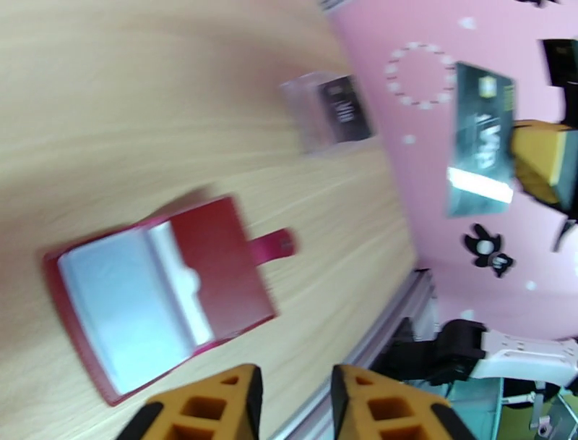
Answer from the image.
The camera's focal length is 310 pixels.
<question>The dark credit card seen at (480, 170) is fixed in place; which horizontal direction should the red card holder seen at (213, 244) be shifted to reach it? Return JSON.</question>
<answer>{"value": "right"}</answer>
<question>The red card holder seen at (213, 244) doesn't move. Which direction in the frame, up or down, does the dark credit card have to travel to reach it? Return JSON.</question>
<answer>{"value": "down"}</answer>
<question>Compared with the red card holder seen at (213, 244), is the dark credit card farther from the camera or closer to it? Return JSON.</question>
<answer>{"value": "closer"}</answer>
